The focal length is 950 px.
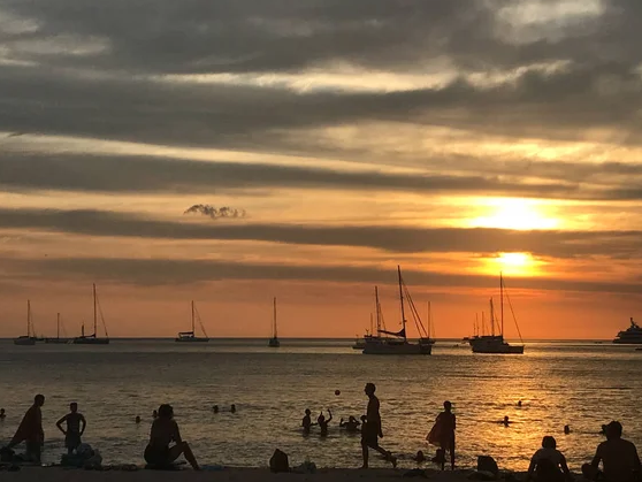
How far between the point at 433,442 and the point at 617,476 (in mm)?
6249

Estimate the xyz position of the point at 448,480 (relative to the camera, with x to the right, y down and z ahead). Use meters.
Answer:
(2.71, 5.11, 20.29)

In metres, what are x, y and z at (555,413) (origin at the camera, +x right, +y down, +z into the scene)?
(16.09, 11.86, 65.31)

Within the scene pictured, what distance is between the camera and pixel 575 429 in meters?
52.9

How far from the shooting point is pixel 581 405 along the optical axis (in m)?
73.5

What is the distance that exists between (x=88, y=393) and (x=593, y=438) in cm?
4610

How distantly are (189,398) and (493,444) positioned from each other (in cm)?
3612

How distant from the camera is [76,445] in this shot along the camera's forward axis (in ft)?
84.5

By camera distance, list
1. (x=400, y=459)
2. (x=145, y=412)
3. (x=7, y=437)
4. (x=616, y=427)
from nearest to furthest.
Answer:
(x=616, y=427) < (x=400, y=459) < (x=7, y=437) < (x=145, y=412)

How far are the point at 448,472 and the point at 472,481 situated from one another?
5.36 feet

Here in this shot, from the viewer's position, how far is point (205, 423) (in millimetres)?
51707

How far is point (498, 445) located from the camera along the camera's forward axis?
4345 centimetres

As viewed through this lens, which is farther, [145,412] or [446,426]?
[145,412]

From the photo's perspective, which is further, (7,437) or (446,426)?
(7,437)

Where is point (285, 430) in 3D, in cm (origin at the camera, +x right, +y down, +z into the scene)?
(-179, 968, 4850)

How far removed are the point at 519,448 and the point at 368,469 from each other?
70.9 ft

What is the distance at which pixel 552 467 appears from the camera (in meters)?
20.5

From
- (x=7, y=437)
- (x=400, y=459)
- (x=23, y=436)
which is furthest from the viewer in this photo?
(x=7, y=437)

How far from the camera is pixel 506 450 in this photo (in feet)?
136

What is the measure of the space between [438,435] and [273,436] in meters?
21.5

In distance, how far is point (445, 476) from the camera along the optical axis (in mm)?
20918

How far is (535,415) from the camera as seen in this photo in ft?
207

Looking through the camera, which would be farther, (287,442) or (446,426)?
(287,442)
